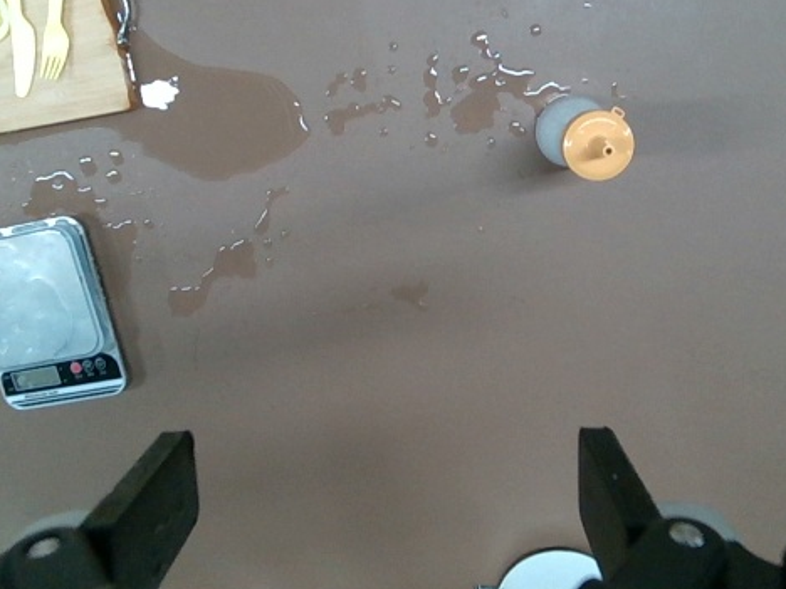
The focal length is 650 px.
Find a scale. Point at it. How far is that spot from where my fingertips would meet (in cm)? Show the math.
Where the fingertips would meet: at (389, 437), depth: about 16.4 cm
Scale: at (27, 281), depth: about 67.8 cm
Ahead = object depth - fingertip depth = 67.8 - 16.4 = 51.4 cm
Right of the fingertips: about -41.4 cm
Down from the fingertips: about 2.5 cm
Total distance = sqrt(ahead^2 + right^2 + down^2) = sqrt(51.4^2 + (-41.4)^2 + 2.5^2) = 66.0 cm
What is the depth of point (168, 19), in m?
0.66
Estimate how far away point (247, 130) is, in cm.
67.1
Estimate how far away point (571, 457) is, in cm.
70.8
